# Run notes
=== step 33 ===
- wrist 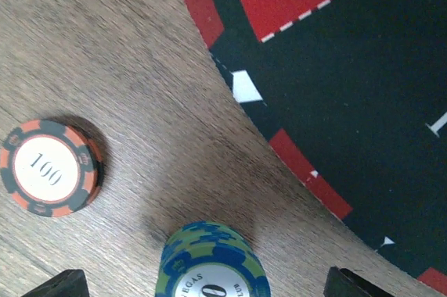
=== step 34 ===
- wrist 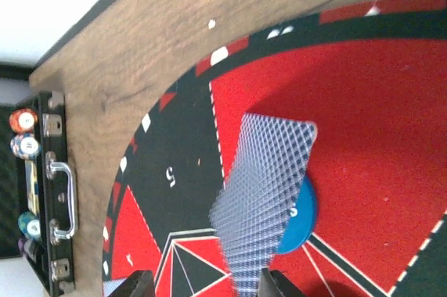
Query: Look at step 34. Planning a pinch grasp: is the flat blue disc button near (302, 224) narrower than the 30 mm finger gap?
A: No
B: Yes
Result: B
